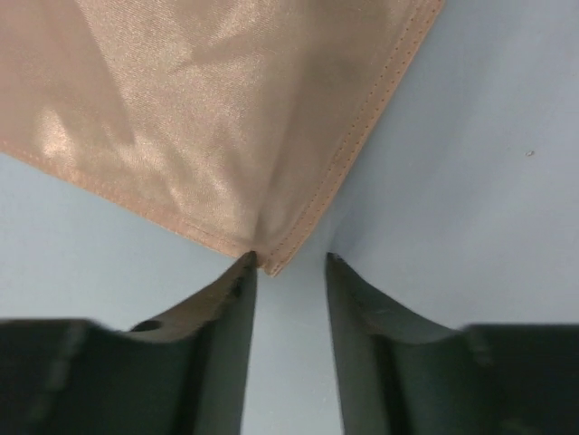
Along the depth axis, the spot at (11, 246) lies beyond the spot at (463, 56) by 2 in.
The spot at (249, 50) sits 5 in from the camera.
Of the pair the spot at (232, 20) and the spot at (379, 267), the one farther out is the spot at (379, 267).
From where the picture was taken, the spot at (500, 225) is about 5 in away.
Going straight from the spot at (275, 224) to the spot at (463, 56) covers 4 in.
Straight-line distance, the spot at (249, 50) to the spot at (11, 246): 6 in.
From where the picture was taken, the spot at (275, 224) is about 6 in away.
